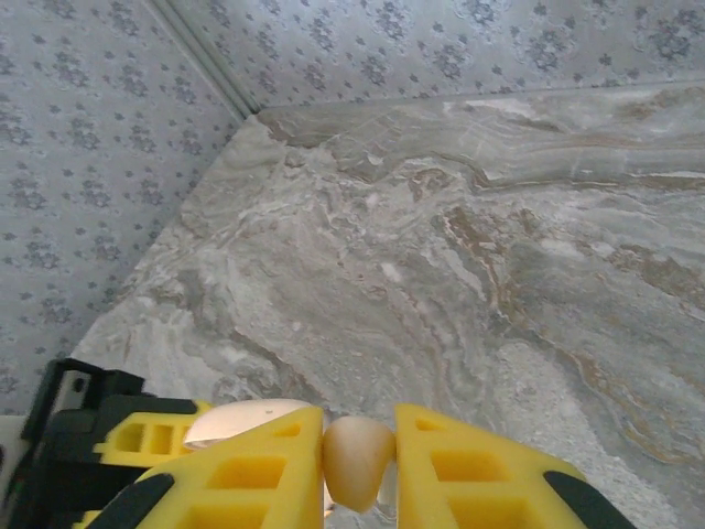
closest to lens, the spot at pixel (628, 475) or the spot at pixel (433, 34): the spot at pixel (628, 475)
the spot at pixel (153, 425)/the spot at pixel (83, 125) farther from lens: the spot at pixel (83, 125)
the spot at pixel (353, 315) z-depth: 42.7 cm
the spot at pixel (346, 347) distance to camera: 40.9 cm
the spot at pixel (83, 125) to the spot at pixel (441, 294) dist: 58.0 cm
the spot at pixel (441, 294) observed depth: 39.5 cm
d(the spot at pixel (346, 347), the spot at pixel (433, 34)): 38.6 cm
